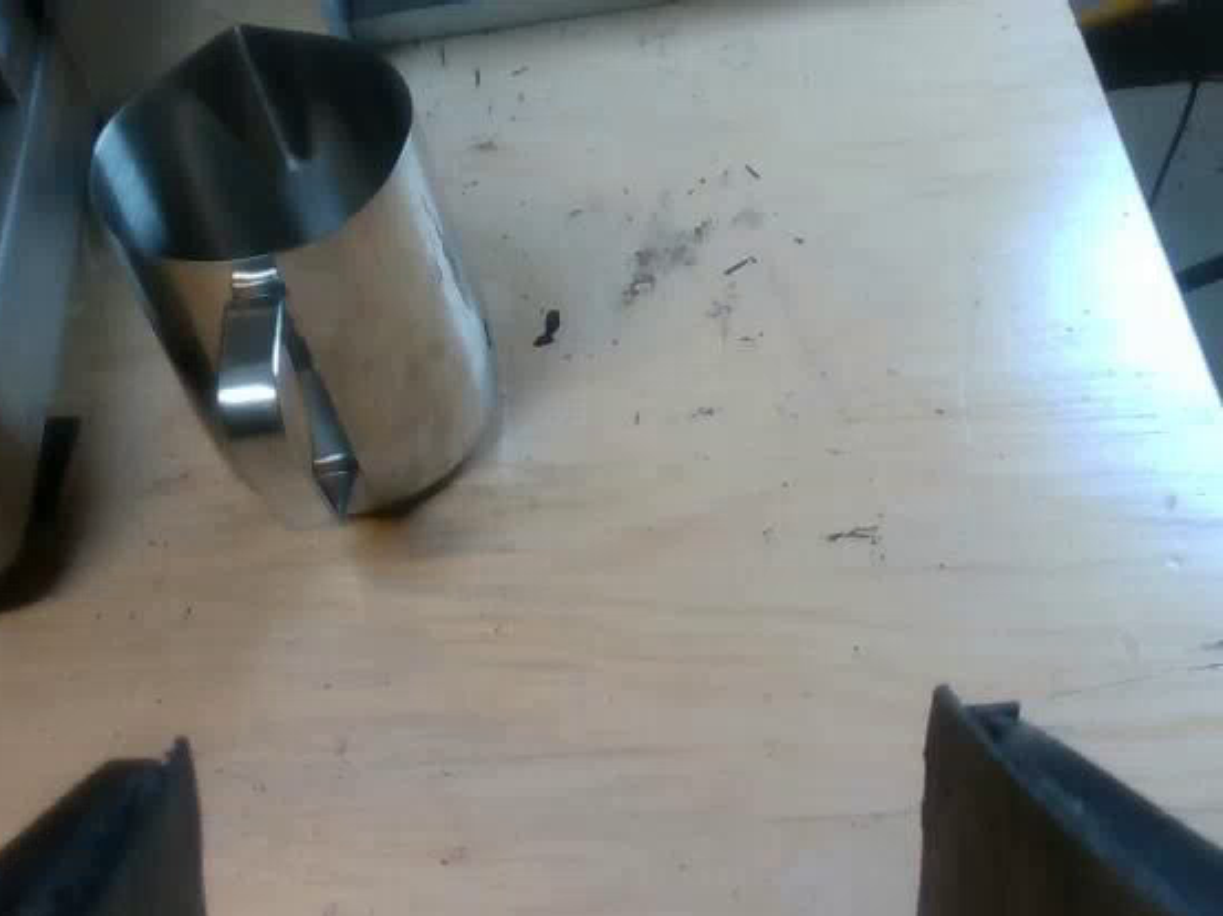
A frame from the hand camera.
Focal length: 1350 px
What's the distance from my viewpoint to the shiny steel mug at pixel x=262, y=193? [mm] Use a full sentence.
The distance between the lens and the shiny steel mug at pixel x=262, y=193 is 340 millimeters.
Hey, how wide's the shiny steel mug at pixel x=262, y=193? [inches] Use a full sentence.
To fit around the shiny steel mug at pixel x=262, y=193, the fingers should spread 2.7 inches.
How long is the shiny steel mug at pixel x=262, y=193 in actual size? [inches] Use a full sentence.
The physical length of the shiny steel mug at pixel x=262, y=193 comes to roughly 4.5 inches.
